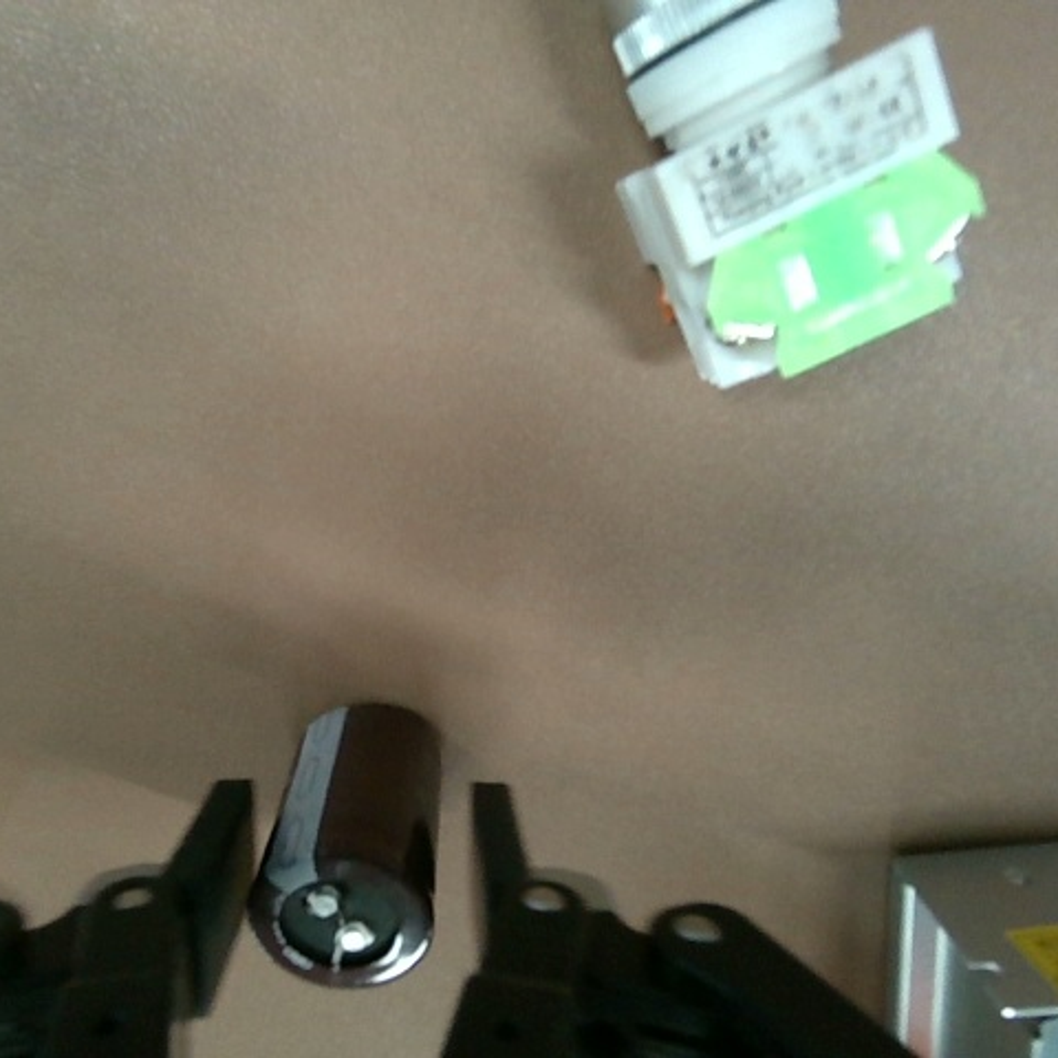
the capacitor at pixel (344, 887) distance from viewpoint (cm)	12.5
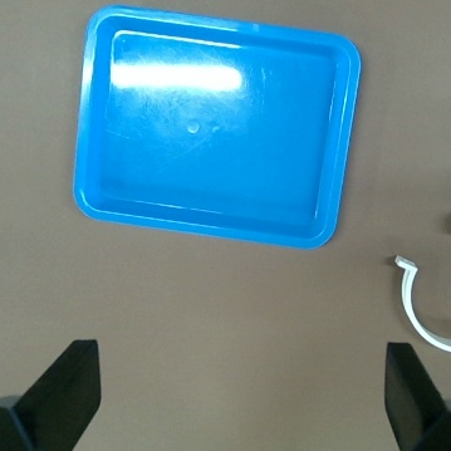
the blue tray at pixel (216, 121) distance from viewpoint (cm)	62.0
